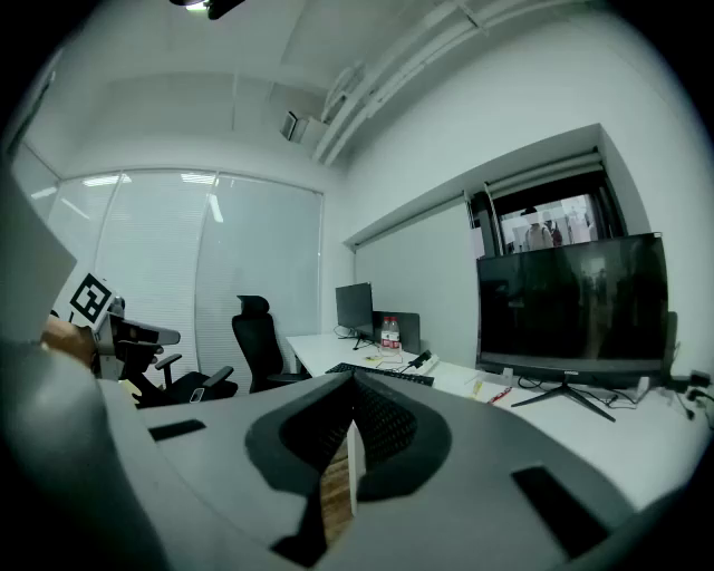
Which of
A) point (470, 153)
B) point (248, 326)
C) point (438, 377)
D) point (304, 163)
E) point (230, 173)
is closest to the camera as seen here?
point (438, 377)

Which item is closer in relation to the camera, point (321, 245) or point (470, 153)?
point (470, 153)

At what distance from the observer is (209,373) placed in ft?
3.45

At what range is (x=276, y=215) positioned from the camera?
1.48 m

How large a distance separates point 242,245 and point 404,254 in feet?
4.55

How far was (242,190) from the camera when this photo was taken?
4.249 ft

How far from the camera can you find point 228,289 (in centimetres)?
121.6

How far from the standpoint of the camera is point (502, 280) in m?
0.44

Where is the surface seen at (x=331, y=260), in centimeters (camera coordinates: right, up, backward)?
(-27.2, 28.6, -175.7)

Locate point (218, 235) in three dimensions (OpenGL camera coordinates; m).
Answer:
(-1.209, 0.448, -1.184)

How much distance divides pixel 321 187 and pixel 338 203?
0.26 metres

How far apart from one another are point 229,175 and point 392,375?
81.68 inches

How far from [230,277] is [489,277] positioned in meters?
1.69

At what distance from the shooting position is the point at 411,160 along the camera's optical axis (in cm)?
103.5

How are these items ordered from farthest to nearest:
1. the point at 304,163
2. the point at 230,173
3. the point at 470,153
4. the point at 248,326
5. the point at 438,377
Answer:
the point at 304,163 > the point at 230,173 > the point at 248,326 > the point at 470,153 > the point at 438,377

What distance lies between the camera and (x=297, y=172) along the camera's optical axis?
159.1cm

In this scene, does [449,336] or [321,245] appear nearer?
[449,336]

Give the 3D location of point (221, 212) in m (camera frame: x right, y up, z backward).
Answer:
(-1.220, 0.673, -1.196)

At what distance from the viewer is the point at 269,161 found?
1423 millimetres

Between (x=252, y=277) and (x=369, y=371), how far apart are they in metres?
1.26

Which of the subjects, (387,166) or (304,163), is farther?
(304,163)

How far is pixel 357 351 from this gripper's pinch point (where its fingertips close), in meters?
0.99

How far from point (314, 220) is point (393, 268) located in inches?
39.18

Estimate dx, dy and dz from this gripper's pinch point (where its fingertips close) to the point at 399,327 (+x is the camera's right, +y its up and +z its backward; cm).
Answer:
(27.0, -19.6, -90.9)

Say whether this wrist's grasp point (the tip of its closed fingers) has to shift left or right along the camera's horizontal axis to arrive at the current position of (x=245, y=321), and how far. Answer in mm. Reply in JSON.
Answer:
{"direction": "left", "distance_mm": 752}

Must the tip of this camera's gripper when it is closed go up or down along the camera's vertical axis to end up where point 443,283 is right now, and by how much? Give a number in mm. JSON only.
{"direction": "up", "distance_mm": 75}

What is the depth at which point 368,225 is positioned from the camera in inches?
56.51
